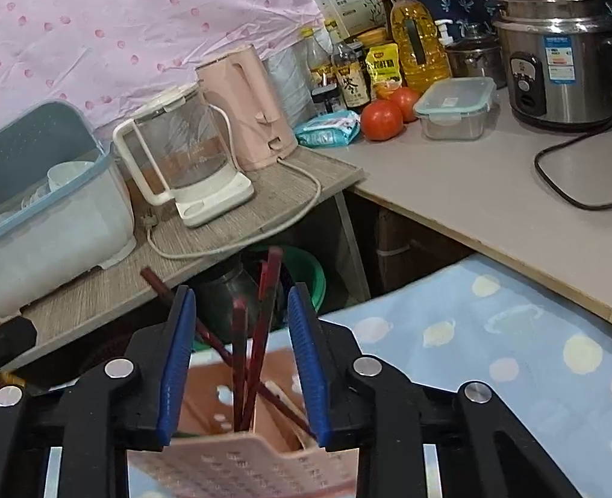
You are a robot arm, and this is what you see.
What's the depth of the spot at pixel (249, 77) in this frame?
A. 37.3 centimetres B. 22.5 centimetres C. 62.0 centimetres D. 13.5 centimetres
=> C. 62.0 centimetres
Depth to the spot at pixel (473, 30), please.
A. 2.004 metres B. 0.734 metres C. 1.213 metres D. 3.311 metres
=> B. 0.734 metres
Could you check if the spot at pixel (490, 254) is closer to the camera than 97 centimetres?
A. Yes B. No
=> A. Yes
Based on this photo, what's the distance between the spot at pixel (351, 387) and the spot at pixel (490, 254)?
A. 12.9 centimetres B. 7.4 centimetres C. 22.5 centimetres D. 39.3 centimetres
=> D. 39.3 centimetres
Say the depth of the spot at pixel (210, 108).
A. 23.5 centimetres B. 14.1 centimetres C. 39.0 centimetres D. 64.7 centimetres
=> D. 64.7 centimetres
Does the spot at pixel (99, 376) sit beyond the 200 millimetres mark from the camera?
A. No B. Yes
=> A. No
